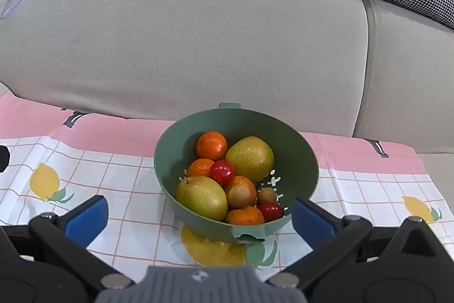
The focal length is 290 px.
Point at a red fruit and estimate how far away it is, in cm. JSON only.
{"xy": [223, 172], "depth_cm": 34.2}
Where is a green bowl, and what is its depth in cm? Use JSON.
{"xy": [295, 167], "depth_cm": 36.6}
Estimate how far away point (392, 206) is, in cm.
35.5
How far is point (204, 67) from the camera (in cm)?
49.6
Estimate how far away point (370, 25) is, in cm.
46.7
